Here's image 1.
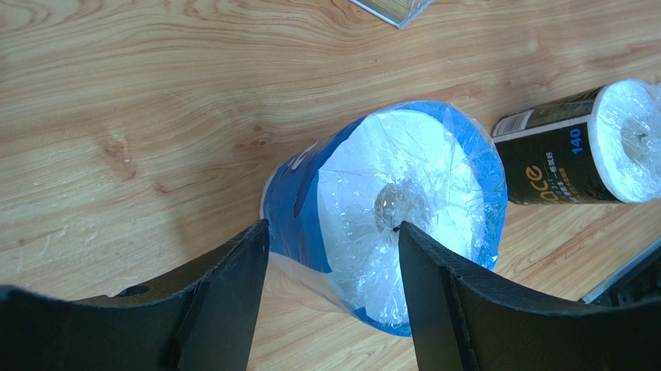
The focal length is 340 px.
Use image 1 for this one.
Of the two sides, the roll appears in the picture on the right.
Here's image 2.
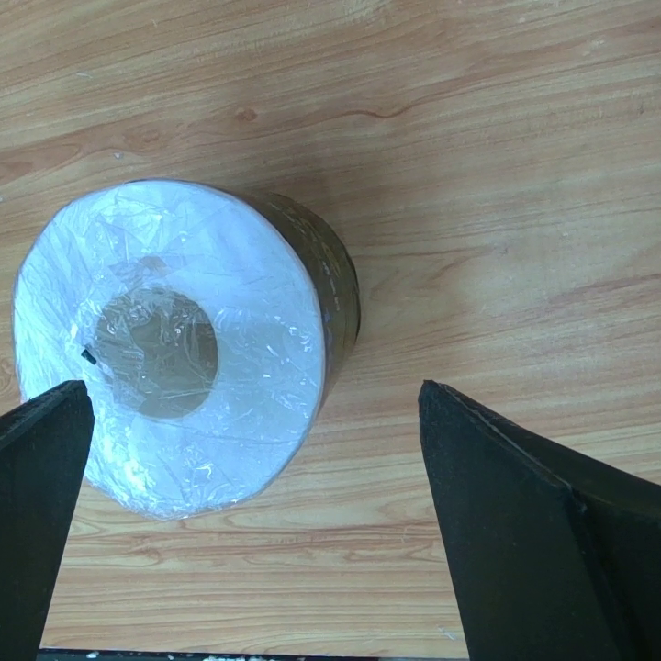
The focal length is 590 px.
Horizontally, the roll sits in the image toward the left.
